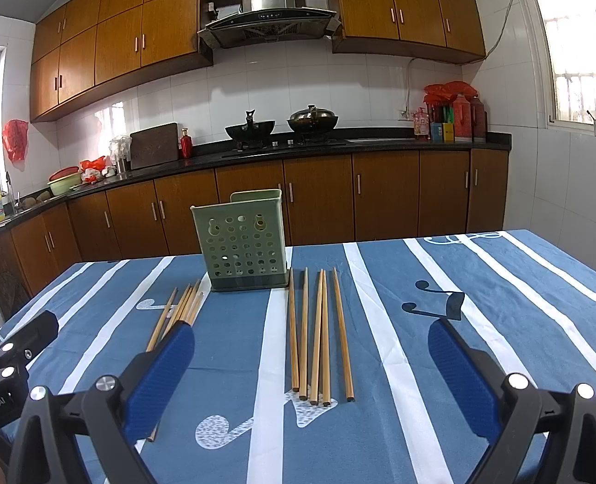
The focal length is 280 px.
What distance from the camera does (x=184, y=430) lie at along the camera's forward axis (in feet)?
0.676

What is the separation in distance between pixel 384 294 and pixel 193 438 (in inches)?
12.44

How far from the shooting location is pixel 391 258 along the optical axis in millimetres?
507

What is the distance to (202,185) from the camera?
150.9 cm

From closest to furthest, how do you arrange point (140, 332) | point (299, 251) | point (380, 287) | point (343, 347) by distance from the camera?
point (343, 347) → point (140, 332) → point (380, 287) → point (299, 251)

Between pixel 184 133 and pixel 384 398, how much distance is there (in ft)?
6.847

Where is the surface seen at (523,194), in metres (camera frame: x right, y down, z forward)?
(1.507, -0.325, 1.436)

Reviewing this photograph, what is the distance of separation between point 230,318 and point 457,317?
0.310m

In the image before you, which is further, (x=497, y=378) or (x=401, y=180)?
(x=401, y=180)

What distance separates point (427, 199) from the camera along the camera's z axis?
1.611 meters

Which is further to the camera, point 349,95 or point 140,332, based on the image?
point 349,95

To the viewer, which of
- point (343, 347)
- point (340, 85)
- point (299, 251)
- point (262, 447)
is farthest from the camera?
point (340, 85)

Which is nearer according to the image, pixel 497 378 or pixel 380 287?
pixel 497 378

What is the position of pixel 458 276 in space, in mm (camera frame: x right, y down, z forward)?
(269, 58, 420)

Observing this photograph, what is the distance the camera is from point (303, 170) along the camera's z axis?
4.974 ft

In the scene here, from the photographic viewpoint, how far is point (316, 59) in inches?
69.84

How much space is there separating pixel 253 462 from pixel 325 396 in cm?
9.3

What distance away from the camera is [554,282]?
0.341 meters

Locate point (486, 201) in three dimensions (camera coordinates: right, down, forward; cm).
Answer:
(129.2, -28.6, 162.5)

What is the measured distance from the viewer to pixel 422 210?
1636 millimetres

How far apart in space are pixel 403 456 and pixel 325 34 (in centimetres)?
224.1

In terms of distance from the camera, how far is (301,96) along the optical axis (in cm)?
187.4

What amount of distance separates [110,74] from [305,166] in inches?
60.64
